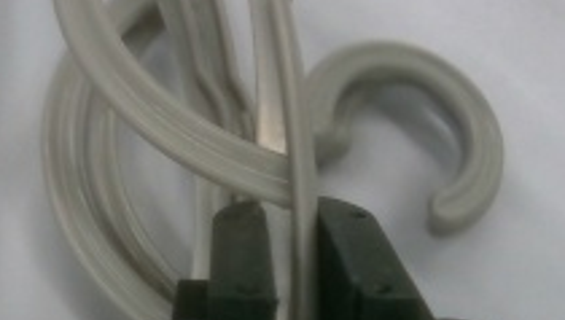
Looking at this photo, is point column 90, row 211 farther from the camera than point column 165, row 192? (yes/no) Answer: No
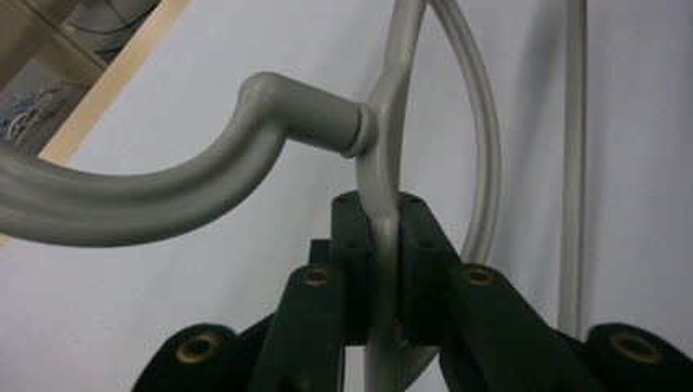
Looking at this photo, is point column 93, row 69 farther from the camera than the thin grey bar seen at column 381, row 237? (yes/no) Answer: Yes
